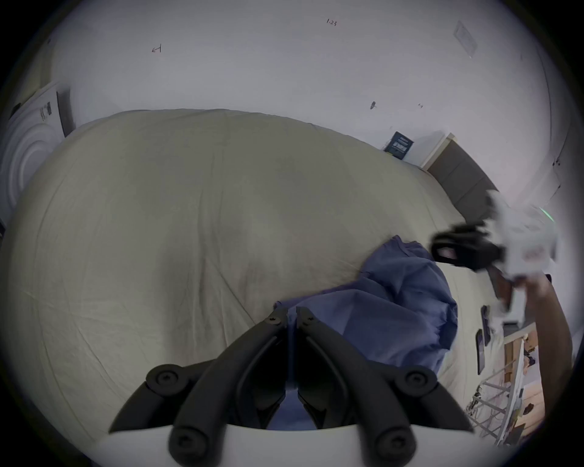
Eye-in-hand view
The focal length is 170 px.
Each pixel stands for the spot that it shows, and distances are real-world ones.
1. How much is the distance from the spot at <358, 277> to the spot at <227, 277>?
8 inches
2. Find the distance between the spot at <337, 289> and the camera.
9 inches
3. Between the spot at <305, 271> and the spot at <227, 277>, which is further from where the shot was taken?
the spot at <305, 271>
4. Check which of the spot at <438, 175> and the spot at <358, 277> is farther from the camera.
the spot at <438, 175>
